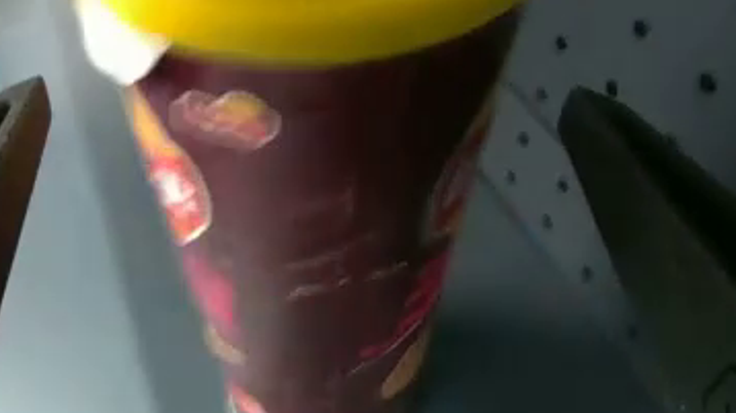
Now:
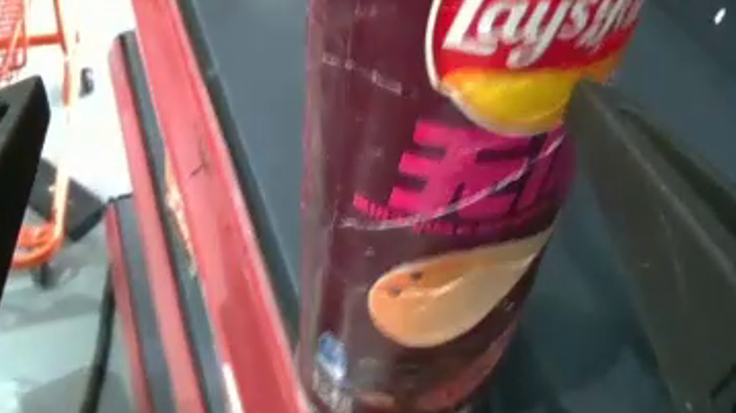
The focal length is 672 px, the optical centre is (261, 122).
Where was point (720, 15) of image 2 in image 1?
hidden
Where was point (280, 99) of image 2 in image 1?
out of view
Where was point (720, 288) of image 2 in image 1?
on the gripper
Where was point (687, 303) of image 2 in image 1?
on the gripper
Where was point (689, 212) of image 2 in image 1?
on the gripper
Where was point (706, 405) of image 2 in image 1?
on the gripper
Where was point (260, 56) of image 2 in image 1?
out of view
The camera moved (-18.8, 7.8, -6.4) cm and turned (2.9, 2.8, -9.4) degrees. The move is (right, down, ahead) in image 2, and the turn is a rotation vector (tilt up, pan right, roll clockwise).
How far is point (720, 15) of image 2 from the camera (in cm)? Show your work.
Same point in image 1: hidden, so can't triangulate
Estimated depth ~ 37.9 cm
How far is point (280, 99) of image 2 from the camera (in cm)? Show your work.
Same point in image 1: out of view, so can't triangulate
Estimated depth ~ 33.2 cm
